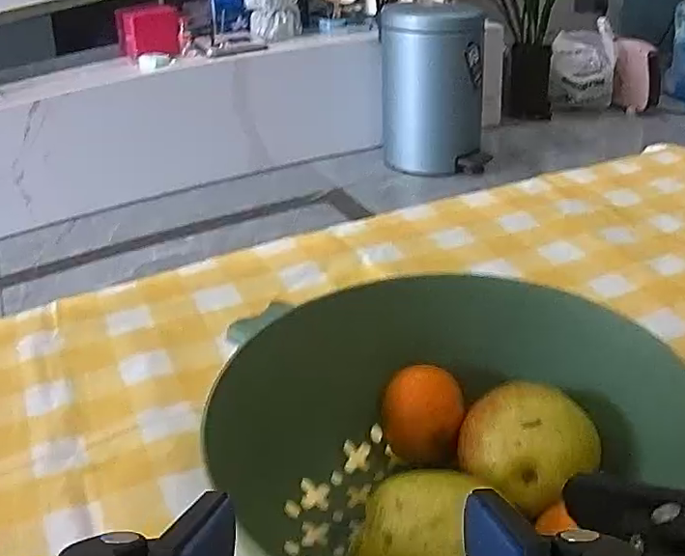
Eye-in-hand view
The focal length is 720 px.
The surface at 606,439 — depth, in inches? 12.2 in
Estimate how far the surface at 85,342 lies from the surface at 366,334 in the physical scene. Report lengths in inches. 8.2 in
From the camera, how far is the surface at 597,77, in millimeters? 2110 mm
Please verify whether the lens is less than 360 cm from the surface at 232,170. yes
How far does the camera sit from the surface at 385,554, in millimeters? 236 mm
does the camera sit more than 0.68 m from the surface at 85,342 no
